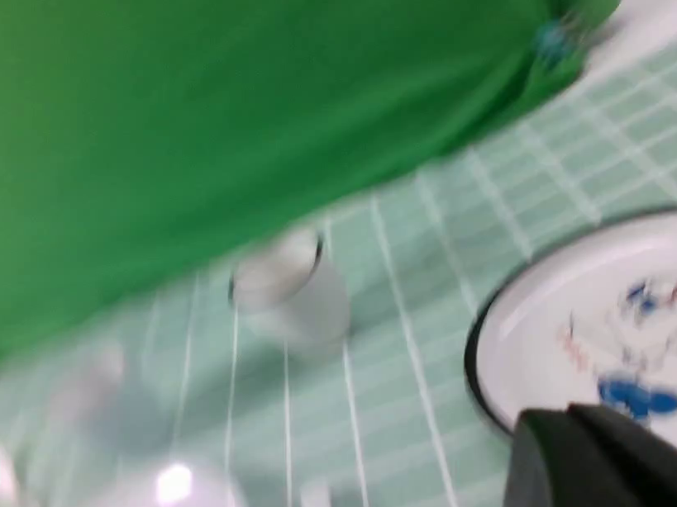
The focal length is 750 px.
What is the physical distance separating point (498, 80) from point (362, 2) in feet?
0.443

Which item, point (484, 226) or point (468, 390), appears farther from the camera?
point (484, 226)

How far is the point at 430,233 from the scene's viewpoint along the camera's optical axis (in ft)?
1.854

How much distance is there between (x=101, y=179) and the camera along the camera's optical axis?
2.308 ft

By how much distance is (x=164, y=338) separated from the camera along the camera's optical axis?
0.625 meters

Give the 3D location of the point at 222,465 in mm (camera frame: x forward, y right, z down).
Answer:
(469, -73, 134)

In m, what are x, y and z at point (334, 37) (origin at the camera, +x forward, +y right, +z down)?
(0.640, -0.004, -0.183)

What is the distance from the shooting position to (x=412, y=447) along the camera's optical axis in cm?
41.3

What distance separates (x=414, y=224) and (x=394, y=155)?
0.124 m

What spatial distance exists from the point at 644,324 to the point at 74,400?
0.443 metres

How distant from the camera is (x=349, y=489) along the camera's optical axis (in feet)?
1.346

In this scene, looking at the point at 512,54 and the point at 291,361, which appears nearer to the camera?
the point at 291,361

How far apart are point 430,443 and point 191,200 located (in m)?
0.395

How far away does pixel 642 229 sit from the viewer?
1.483 ft

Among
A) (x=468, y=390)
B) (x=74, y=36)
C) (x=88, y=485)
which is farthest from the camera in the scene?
(x=74, y=36)

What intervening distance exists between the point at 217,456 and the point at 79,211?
13.64 inches

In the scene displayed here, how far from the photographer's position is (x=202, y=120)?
675 mm

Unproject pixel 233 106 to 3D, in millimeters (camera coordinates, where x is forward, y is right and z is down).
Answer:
(668, -94, -132)

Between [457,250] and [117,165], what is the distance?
34.3 cm

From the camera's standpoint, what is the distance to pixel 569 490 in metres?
0.085

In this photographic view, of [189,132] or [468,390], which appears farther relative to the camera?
[189,132]

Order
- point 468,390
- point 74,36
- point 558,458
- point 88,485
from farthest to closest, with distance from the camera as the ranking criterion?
1. point 74,36
2. point 88,485
3. point 468,390
4. point 558,458

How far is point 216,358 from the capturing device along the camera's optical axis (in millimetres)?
567
